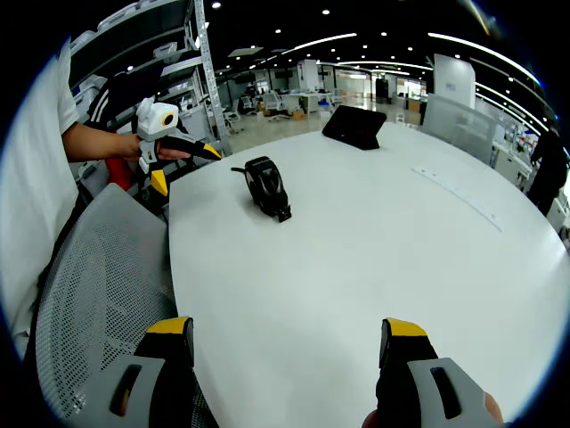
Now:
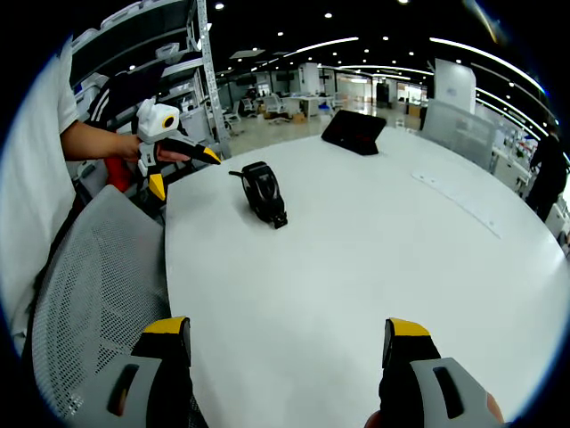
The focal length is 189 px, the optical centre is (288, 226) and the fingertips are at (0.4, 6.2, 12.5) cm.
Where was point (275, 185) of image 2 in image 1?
[279, 180]
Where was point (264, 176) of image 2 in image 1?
[267, 170]
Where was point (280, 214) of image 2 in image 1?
[283, 208]
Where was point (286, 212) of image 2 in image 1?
[289, 205]
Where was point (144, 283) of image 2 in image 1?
[149, 281]
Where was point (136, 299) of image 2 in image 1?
[140, 296]
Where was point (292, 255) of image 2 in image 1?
[296, 248]
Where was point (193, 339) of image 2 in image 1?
[196, 339]
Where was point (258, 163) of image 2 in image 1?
[261, 158]
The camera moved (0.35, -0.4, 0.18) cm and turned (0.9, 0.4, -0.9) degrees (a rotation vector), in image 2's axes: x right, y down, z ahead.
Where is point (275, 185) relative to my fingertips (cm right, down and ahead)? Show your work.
Same point in image 1: (279, 180)
Lens distortion: small
Without the rotation = (279, 180) rotated by (-0.9, -0.4, 0.9) degrees = (278, 183)
Shift in x = 278 - 275 = 3 px, too small to triangulate
Estimated depth ≈ 28.4 cm
Right of the camera = (x - centre x) × depth / focal length = (275 - 288) × 28.4 / 189 = -2.0 cm
Down from the camera = (y - centre y) × depth / focal length = (185 - 226) × 28.4 / 189 = -6.2 cm
Offset = (right, down, depth) - fingertips = (-2.0, -6.2, 28.4) - (0.4, 6.2, 12.5) = (-2.4, -12.4, 15.9) cm
Between the fingers? no
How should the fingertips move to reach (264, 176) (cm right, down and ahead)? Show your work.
Same point in image 1: (267, 170)
Lens distortion: small
Without the rotation = (267, 170) rotated by (-0.9, -0.4, 0.9) degrees = (267, 173)
Shift in x = 267 - 264 = 3 px, too small to triangulate
Estimated depth ≈ 27.6 cm
Right of the camera ≈ -3.6 cm
Down from the camera ≈ -7.6 cm
Offset = (right, down, depth) - fingertips = (-3.6, -7.6, 27.6) - (0.4, 6.2, 12.5) = (-4.0, -13.8, 15.1) cm
Between the fingers? no
